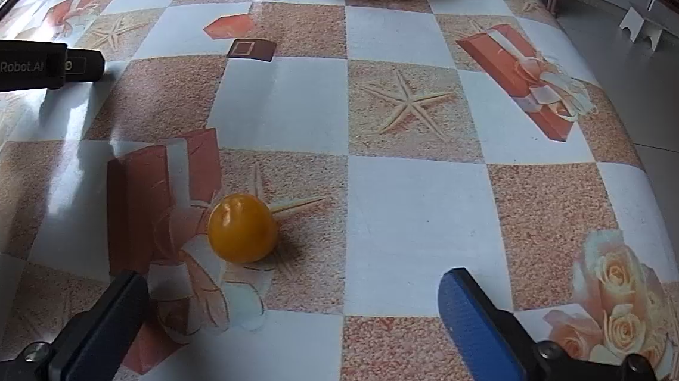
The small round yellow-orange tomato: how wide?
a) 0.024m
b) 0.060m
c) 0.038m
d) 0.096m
a
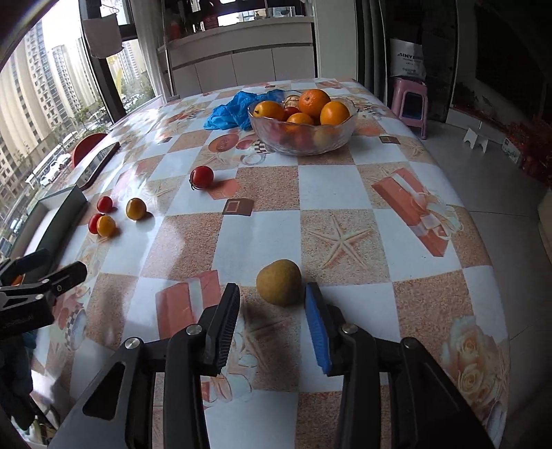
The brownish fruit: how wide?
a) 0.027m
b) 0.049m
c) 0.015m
a
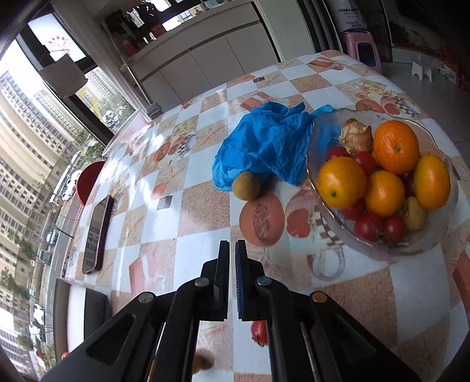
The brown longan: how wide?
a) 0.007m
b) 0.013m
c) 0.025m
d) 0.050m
c
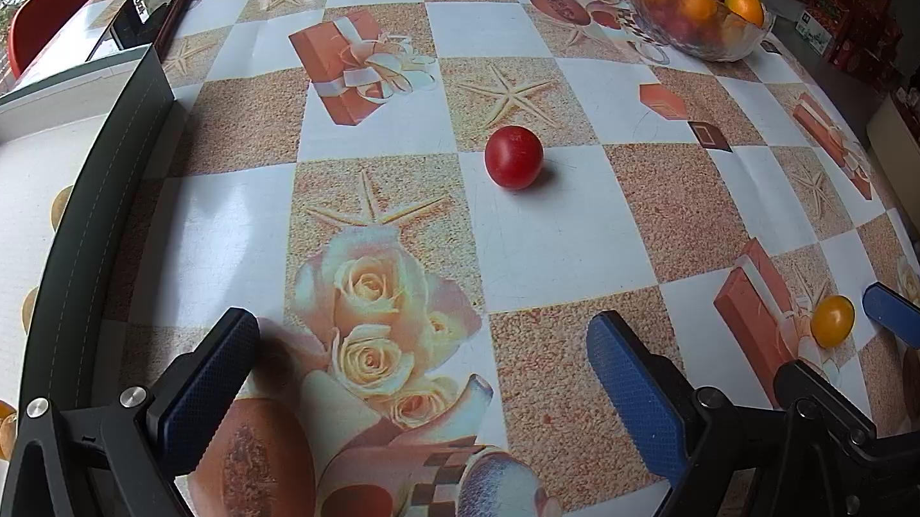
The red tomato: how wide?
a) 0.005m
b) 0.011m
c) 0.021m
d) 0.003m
c
